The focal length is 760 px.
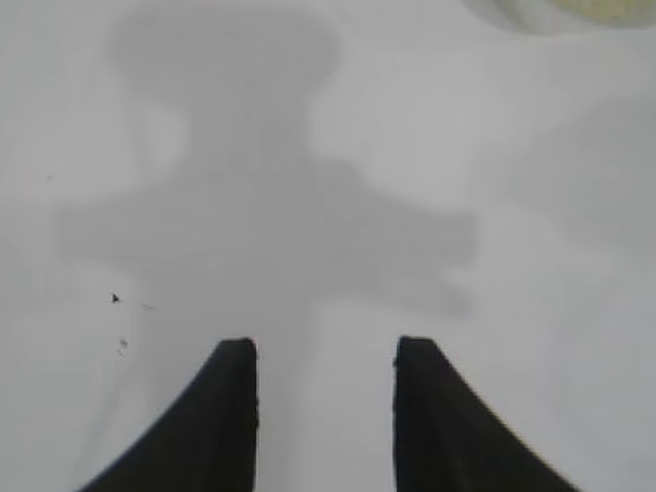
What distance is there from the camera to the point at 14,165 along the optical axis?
1.034 feet

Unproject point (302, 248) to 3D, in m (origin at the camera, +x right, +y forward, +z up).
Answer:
(-0.010, 0.318, -0.001)

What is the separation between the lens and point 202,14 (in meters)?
0.30

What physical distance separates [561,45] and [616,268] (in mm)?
93

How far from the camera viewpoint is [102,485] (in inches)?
3.15

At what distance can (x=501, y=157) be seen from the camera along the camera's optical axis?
1.008 ft

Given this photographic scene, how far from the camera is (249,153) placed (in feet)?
1.02

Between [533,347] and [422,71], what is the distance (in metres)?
0.12

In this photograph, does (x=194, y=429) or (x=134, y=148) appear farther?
(x=134, y=148)

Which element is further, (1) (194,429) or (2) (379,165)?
(2) (379,165)

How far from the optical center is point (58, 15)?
303 mm

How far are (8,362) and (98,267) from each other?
0.192ft

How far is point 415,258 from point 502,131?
0.204 ft

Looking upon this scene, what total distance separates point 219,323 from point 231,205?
0.168ft

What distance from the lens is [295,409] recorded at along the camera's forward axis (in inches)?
13.03

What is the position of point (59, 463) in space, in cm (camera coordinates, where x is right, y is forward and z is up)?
(-11.7, 33.9, -9.5)

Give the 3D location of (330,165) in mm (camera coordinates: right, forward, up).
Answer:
(1, 310, 33)

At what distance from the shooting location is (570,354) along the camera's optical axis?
32.2 cm

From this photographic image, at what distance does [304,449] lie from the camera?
0.33 metres

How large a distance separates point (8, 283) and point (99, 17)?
0.12 meters

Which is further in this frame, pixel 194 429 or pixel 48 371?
pixel 48 371
